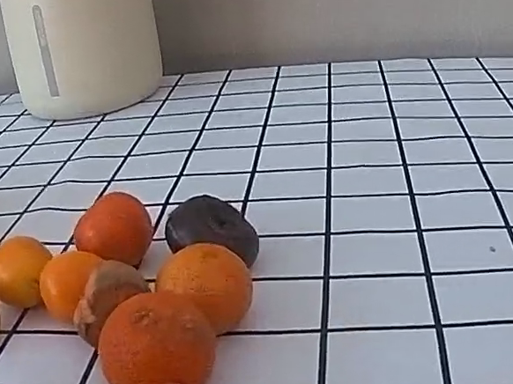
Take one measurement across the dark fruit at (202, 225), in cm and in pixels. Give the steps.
Real size: about 4.3 cm
Endpoints: (167, 219), (257, 236)
Size in the image = sqrt((257 - 167)^2 + (236 - 219)^2) = 92 px
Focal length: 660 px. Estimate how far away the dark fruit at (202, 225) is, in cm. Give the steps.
Depth = focal length * real size / size in the image = 660 * 4.3 / 92 = 30.8 cm
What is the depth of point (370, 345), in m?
0.254
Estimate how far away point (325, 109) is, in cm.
49.1
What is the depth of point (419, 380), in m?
0.233
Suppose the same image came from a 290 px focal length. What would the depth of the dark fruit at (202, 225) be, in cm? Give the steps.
Depth = focal length * real size / size in the image = 290 * 4.3 / 92 = 13.6 cm
